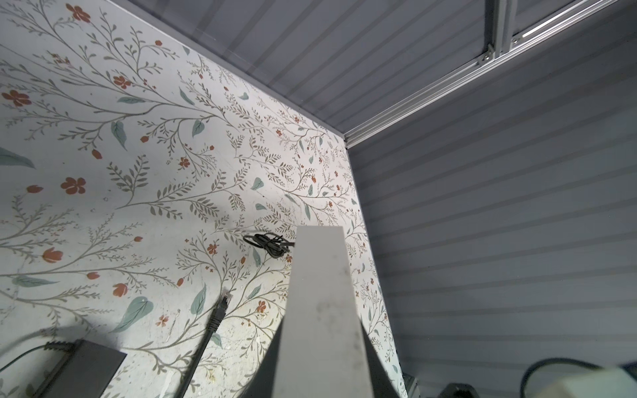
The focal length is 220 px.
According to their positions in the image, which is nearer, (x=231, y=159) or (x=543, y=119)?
(x=231, y=159)

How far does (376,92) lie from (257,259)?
53.5cm

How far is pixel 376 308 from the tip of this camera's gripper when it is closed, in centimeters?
55.2

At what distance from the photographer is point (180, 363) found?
0.762 feet

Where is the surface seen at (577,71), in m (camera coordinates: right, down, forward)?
(0.574, -0.265, 0.494)

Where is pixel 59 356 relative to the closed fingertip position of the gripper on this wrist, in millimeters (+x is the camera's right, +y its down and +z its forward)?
(-200, 63, 79)

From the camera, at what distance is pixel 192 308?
25.6 centimetres

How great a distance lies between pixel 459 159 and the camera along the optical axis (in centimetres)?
61.6

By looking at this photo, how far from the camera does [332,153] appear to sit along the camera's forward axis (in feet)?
2.135

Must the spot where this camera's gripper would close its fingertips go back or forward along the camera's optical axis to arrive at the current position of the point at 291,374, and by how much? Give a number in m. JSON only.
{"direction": "back", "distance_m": 0.043}

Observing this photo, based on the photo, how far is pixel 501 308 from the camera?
1.760 ft

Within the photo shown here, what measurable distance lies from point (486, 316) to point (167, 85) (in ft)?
2.597

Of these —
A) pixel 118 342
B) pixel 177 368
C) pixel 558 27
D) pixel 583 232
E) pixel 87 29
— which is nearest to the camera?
pixel 118 342

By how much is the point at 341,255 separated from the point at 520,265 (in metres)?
0.646

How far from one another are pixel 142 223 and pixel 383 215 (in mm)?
634

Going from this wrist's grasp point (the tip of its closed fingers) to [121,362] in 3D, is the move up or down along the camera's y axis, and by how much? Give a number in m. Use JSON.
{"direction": "down", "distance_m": 0.073}

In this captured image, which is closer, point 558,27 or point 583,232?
point 583,232

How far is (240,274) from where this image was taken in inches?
12.36

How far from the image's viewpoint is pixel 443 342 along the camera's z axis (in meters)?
0.602

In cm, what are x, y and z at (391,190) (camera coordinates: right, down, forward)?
(23.6, -2.7, 72.0)

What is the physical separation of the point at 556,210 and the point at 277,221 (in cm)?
61.1

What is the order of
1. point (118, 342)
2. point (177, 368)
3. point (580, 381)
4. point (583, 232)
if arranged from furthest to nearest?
point (583, 232) → point (177, 368) → point (118, 342) → point (580, 381)

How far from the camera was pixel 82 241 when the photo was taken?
7.96 inches

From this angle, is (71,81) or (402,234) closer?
(71,81)

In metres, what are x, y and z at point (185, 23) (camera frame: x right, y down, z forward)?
(-0.221, -0.274, 0.370)

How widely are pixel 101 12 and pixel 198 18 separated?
13.5 cm

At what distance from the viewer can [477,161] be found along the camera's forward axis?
0.590 m
